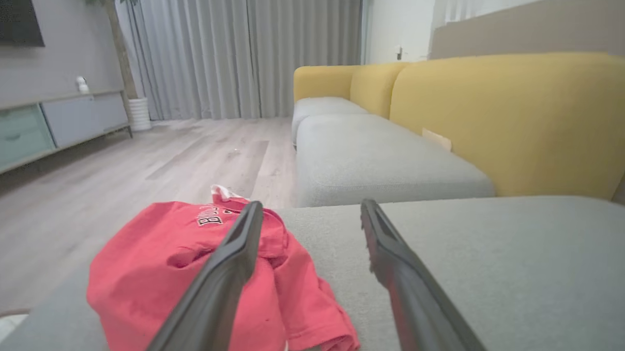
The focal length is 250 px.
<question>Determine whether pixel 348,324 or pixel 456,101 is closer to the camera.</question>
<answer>Pretty sure it's pixel 348,324.</answer>
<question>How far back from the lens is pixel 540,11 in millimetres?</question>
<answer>Maybe 934 millimetres.</answer>
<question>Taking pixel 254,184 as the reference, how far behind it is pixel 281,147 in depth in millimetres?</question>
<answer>Roughly 723 millimetres farther from the camera.</answer>
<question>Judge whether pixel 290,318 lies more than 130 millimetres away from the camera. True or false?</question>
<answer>True.</answer>
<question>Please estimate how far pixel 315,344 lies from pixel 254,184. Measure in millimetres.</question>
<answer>~1344 millimetres</answer>
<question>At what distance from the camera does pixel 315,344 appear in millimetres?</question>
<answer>Approximately 223 millimetres.</answer>
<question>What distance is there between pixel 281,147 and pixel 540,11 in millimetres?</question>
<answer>Close to 1772 millimetres.</answer>
